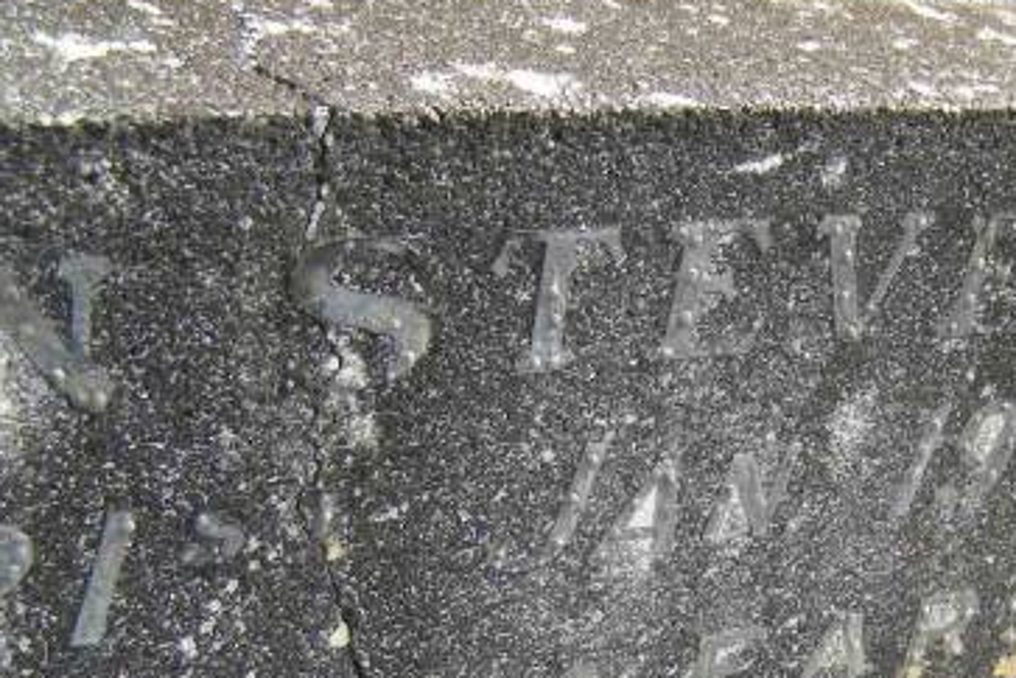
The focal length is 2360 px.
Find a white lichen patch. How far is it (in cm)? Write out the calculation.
Pixel: (85, 46)
Endpoints: (32, 37), (152, 51)
Apparent size = √((152 − 32)² + (51 − 37)²) = 121 px
Physical size ≈ 2.7 cm
Distance from the camera = focal length × physical size ÷ apparent size = 2360 × 2.7 ÷ 121 = 52.7 cm
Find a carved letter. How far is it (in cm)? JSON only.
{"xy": [26, 340], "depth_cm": 50.3}
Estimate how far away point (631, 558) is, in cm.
61.3
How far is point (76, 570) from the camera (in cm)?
53.2
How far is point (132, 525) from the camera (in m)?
0.534
